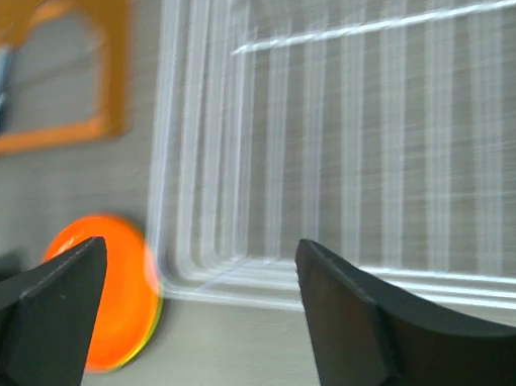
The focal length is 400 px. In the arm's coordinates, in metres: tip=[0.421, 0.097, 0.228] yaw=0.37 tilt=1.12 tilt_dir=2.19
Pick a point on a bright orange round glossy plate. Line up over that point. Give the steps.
Bright orange round glossy plate: at (132, 301)
Where the gripper would land: (316, 261)
Offset right in the picture ≈ -0.178 m
Offset up in the picture ≈ -0.038 m
Picture right, in the arm's axes = (cos(yaw), sin(yaw)) = (cos(0.37), sin(0.37)) = (0.932, 0.362)
Picture up, in the arm's axes = (-sin(yaw), cos(yaw)) = (-0.362, 0.932)
Move = offset right * picture right + offset up * picture up = -0.178 * (0.932, 0.362) + (-0.038) * (-0.362, 0.932) = (-0.152, -0.100) m
Goal = tip + move = (0.421, 0.097) + (-0.152, -0.100) = (0.269, -0.003) m
Length of the move = sqrt((-0.152)^2 + (-0.100)^2) = 0.182 m
Already lined up (within 0.02 m)? 0.182 >= 0.02, so no
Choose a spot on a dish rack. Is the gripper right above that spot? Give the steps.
Dish rack: at (341, 108)
Where the gripper would land: (316, 261)
Offset right in the picture ≈ 0.029 m
Offset up in the picture ≈ 0.129 m
Picture right, in the arm's axes = (cos(yaw), sin(yaw)) = (cos(0.37), sin(0.37)) = (0.932, 0.362)
Picture up, in the arm's axes = (-sin(yaw), cos(yaw)) = (-0.362, 0.932)
Move = offset right * picture right + offset up * picture up = 0.029 * (0.932, 0.362) + 0.129 * (-0.362, 0.932) = (-0.020, 0.131) m
Goal = tip + move = (0.421, 0.097) + (-0.020, 0.131) = (0.401, 0.228) m
Length of the move = sqrt((-0.020)^2 + 0.131^2) = 0.133 m
Lined up (within 0.02 m)? 0.133 >= 0.02, so no
